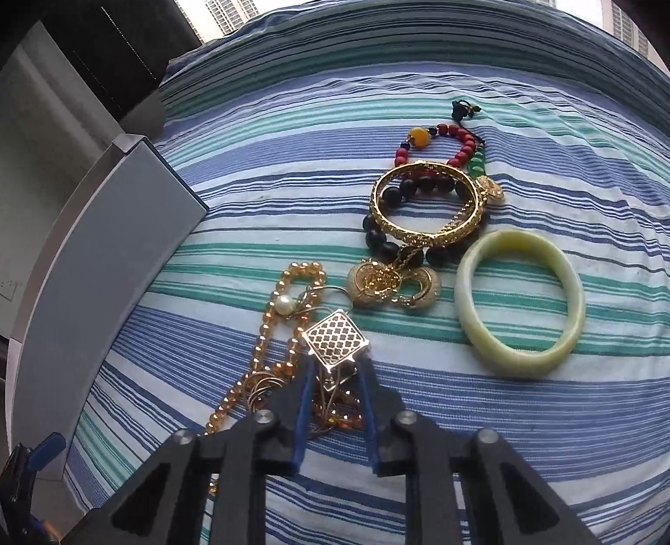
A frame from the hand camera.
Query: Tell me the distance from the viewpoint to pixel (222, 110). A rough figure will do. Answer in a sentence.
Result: I'd estimate 39 cm.
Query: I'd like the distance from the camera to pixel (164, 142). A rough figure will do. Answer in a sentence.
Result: It's roughly 44 cm from the lens.
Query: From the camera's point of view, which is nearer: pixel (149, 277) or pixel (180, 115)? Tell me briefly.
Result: Should be pixel (149, 277).
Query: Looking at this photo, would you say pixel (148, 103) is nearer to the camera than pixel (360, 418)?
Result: no
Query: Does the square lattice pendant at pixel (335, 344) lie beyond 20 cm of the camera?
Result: no
